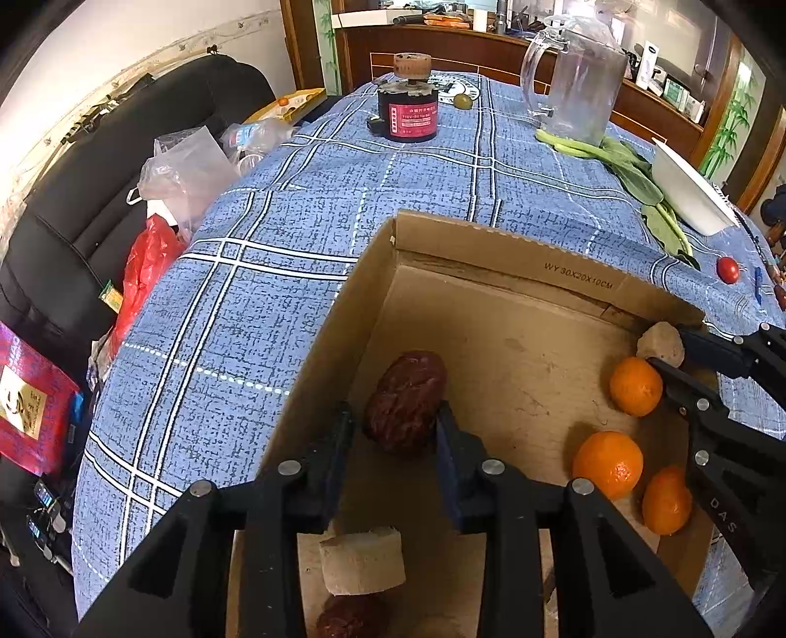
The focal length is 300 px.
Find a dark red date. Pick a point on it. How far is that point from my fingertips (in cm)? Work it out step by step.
Where the fingertips would meet: at (391, 409), depth ≈ 13.1 cm
Dark red date: at (406, 400), depth ≈ 10.9 cm
Forward = object depth - fingertip depth = 10.9 - 13.1 = -2.2 cm
Right of the fingertips ≈ 0.5 cm
Down from the fingertips ≈ -0.9 cm
Straight-line distance = sqrt(forward^2 + right^2 + down^2) = sqrt((-2.2)^2 + 0.5^2 + (-0.9)^2) = 2.4 cm
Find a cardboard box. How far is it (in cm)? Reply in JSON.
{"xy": [491, 275], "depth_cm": 15.5}
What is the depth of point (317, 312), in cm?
15.9
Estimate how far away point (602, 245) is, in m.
0.169
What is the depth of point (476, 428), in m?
0.126
